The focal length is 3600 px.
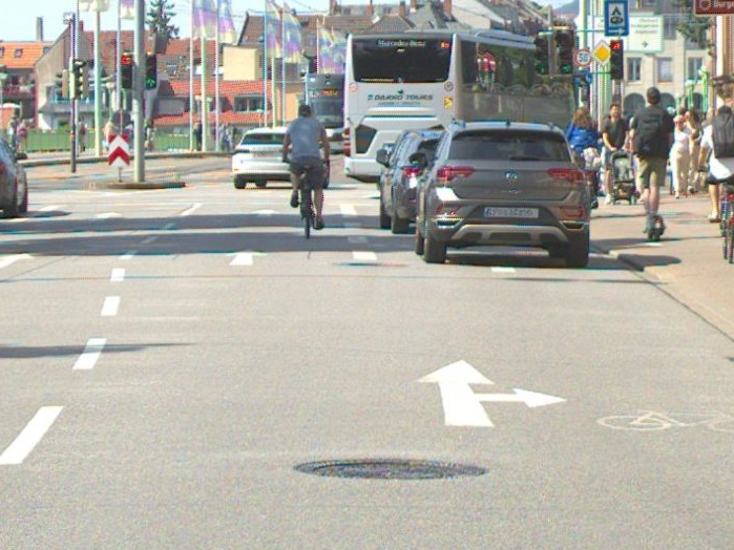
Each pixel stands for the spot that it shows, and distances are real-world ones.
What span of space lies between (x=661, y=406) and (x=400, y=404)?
1.43 meters

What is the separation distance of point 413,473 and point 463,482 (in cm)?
35

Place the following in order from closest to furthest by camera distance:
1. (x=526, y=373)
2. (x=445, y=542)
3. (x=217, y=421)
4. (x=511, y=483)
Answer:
(x=445, y=542) < (x=511, y=483) < (x=217, y=421) < (x=526, y=373)

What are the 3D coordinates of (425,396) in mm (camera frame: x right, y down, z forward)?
(318, 655, 19649)

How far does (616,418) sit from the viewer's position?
60.9 feet

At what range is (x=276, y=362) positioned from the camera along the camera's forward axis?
72.3 feet

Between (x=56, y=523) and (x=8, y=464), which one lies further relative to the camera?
(x=8, y=464)

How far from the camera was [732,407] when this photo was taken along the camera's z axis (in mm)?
19336

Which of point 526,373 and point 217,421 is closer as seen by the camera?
point 217,421

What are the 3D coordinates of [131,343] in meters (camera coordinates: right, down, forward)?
(-1.54, 0.45, 23.65)

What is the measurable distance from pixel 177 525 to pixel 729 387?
8266 mm

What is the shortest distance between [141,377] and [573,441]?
172 inches

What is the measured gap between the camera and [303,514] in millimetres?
13720

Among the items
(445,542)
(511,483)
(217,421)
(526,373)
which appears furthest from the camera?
(526,373)

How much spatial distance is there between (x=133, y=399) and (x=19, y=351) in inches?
156

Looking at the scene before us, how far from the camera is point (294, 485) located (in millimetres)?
14692

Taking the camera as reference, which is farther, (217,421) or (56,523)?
(217,421)

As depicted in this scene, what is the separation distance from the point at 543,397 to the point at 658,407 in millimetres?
742

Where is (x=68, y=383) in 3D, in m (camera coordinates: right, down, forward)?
(-1.67, 0.61, 20.14)

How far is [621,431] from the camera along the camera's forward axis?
58.7 ft

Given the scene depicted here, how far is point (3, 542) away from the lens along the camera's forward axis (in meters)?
12.6

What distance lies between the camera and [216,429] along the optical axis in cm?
1735

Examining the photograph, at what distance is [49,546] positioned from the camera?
12.6m
